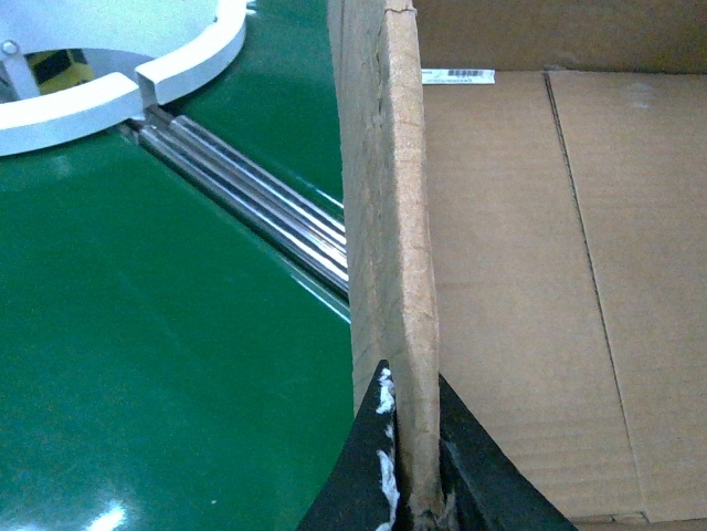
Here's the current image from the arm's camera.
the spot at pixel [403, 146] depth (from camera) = 9 centimeters.
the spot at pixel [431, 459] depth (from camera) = 7 centimeters.
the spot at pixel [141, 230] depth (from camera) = 46 centimeters.
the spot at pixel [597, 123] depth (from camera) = 33 centimeters.
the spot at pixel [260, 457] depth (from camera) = 34 centimeters.
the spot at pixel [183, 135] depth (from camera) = 54 centimeters.
